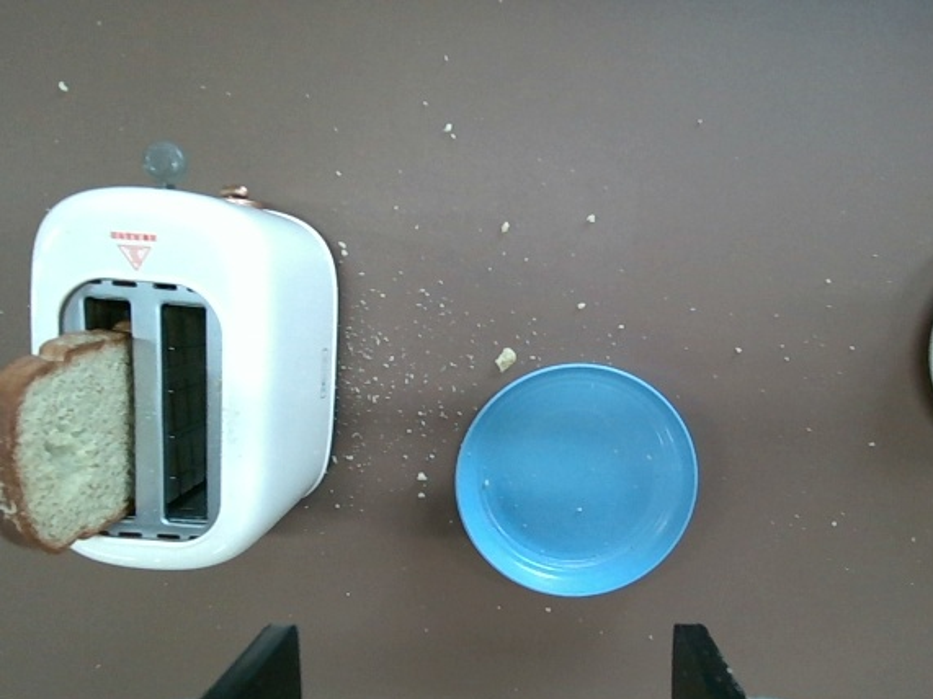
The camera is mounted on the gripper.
After a quarter turn to the right, which edge would the toaster be closer to, the top or bottom?
top
Rotating the image by a full turn, which half holds the toaster, left or right?
left
